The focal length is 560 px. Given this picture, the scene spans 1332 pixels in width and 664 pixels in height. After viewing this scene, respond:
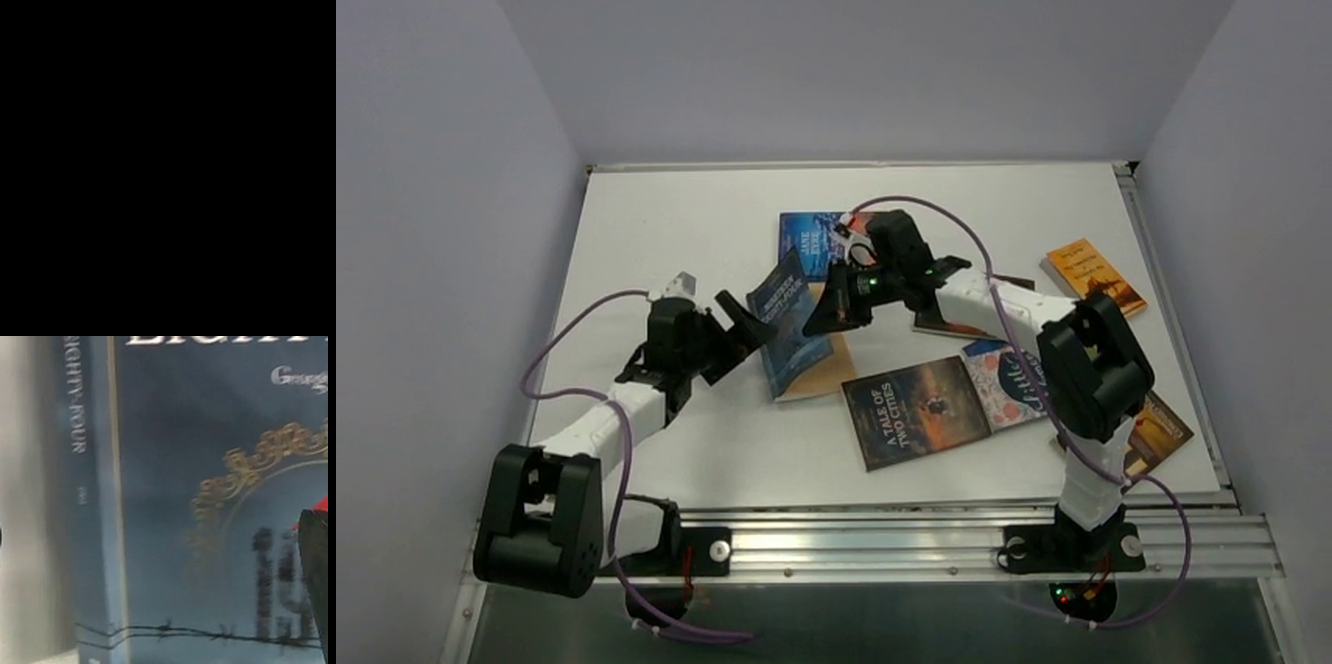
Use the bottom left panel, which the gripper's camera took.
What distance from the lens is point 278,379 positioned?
153 millimetres

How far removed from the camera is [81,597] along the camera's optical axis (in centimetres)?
18.7

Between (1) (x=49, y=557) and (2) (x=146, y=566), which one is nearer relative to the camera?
(2) (x=146, y=566)

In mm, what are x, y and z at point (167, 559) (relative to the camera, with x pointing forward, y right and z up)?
(176, 1, -18)

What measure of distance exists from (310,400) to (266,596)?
0.062 meters

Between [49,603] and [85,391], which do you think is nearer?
[85,391]

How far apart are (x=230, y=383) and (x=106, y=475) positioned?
4.7cm

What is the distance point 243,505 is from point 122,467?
38 millimetres

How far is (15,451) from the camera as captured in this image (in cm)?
19.0

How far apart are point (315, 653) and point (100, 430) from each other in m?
0.096

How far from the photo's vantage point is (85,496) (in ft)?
0.570

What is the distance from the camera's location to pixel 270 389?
6.06 inches

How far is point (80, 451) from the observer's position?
0.555 ft

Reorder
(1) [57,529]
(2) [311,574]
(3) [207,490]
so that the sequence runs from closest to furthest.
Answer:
(2) [311,574], (3) [207,490], (1) [57,529]

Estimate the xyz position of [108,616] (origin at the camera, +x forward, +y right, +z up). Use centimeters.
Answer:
(18.6, -1.8, -3.8)

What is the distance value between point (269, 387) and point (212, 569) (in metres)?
0.059

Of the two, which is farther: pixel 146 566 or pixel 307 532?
pixel 146 566

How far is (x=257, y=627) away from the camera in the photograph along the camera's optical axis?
0.178 metres

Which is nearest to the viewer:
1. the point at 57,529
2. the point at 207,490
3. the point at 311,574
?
the point at 311,574

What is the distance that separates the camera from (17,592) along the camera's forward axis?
0.205 metres

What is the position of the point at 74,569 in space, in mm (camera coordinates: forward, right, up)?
(184, -29, -23)

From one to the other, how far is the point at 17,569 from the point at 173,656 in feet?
0.209

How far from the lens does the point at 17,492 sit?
0.640 ft
